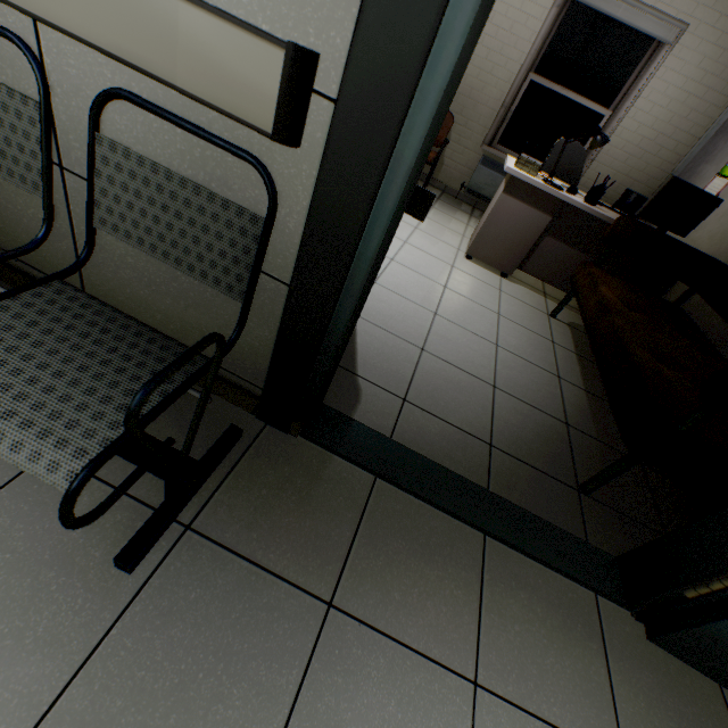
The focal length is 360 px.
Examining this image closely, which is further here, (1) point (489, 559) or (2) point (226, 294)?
(1) point (489, 559)

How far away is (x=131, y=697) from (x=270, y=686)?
32 cm

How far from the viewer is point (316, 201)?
0.92 meters

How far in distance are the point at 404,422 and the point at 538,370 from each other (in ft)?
4.46

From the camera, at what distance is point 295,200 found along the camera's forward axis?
3.15 feet

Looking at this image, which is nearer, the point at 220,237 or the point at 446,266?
the point at 220,237

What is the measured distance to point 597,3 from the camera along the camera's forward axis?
12.7 feet

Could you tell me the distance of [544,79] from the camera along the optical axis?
447 centimetres

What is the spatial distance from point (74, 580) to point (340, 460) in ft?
2.87

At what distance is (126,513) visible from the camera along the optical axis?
110 centimetres

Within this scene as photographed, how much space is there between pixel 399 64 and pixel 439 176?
5.14 metres

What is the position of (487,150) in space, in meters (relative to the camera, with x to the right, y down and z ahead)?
(1.64, -2.84, 4.84)

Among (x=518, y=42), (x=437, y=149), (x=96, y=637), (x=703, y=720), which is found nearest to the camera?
(x=96, y=637)

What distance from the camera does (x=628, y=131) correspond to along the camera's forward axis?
4379mm

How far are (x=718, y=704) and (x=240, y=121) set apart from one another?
2442 mm

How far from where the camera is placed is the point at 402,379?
6.57ft

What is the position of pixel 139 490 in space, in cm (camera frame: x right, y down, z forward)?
(-72, 40, 116)

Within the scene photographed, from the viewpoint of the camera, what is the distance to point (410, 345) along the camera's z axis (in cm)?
226

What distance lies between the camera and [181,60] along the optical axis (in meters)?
0.81

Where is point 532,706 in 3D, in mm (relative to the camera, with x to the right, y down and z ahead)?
(518, 1052, 1116)

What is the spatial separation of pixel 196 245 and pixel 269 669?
3.81ft

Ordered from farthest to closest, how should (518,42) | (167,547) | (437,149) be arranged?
1. (437,149)
2. (518,42)
3. (167,547)

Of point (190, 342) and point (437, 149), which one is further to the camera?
point (437, 149)
